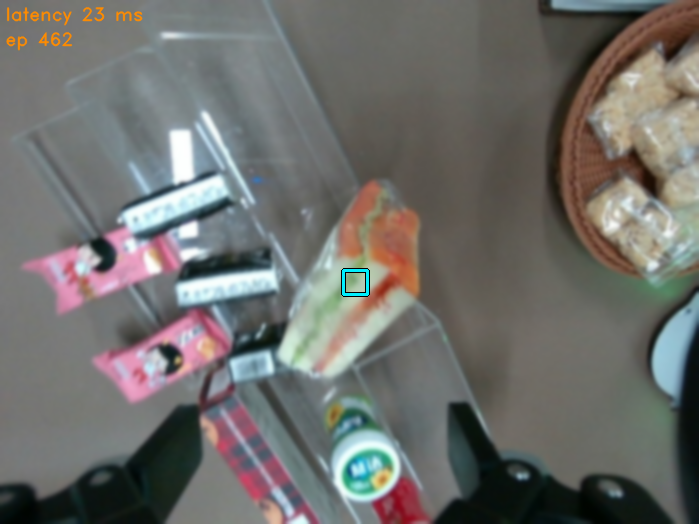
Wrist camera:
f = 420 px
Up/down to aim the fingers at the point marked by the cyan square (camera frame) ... Up.
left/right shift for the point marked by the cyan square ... 1.0 cm to the right.
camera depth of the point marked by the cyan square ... 22.1 cm.
